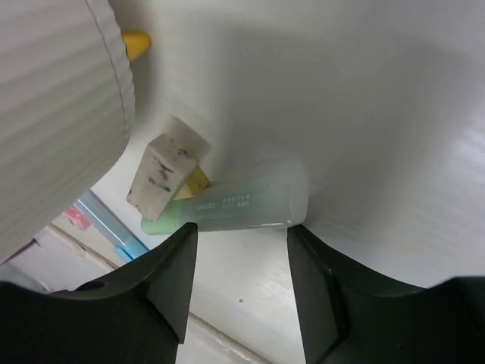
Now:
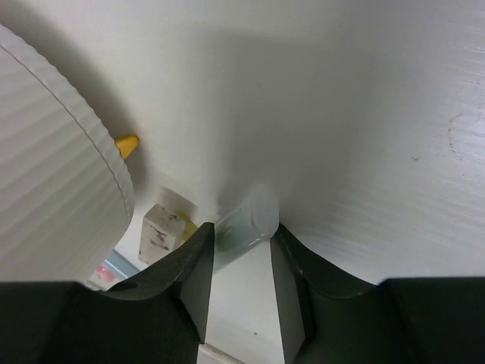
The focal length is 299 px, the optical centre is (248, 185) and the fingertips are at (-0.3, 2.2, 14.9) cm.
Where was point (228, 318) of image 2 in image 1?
[205, 285]
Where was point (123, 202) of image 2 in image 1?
[123, 129]
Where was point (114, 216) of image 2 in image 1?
[107, 146]
